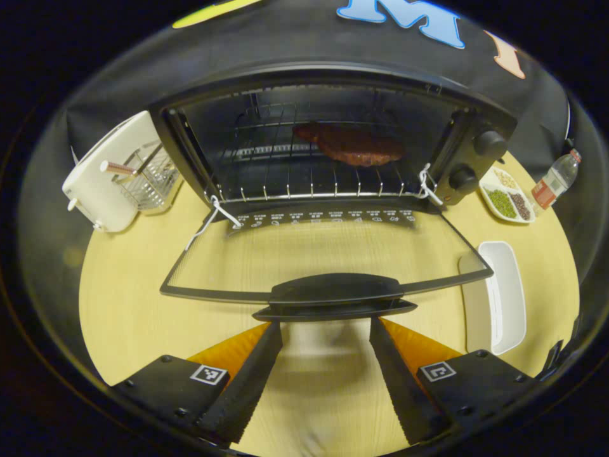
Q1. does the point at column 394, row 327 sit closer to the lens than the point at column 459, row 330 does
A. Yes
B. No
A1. A

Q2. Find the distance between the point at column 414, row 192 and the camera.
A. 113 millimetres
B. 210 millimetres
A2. B

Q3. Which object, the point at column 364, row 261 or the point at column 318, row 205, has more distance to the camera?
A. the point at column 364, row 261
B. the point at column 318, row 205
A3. B

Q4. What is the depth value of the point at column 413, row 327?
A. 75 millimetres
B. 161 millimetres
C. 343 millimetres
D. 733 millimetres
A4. B

